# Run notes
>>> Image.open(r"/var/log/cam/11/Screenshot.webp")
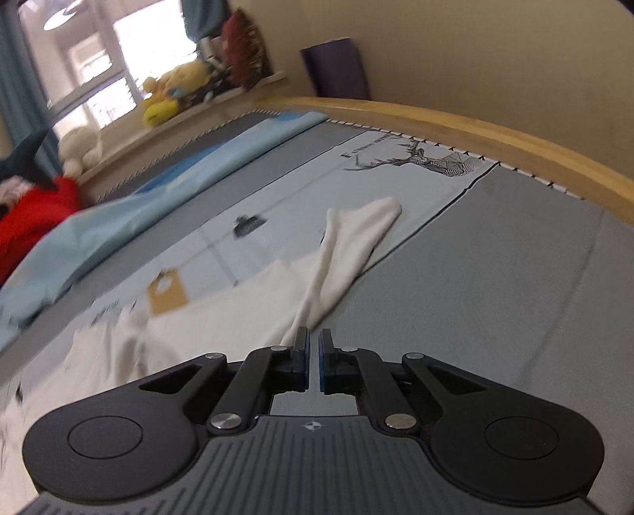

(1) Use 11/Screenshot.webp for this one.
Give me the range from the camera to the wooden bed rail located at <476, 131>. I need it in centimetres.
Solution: 41.5 cm
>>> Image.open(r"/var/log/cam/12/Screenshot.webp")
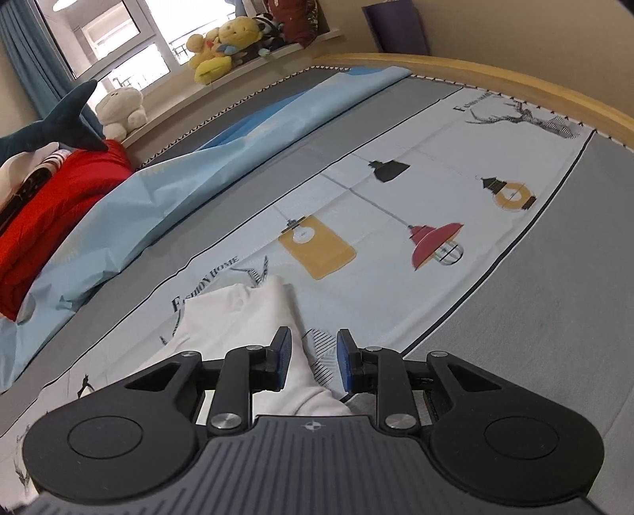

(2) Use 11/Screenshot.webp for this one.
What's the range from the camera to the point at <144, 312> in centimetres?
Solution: 38.3 cm
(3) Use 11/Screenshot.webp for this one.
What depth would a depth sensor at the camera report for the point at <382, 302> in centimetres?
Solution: 28.6 cm
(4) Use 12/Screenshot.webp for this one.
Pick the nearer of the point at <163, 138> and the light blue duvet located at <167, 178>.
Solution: The light blue duvet located at <167, 178>
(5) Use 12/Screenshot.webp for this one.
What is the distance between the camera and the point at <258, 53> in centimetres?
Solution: 101.8 cm
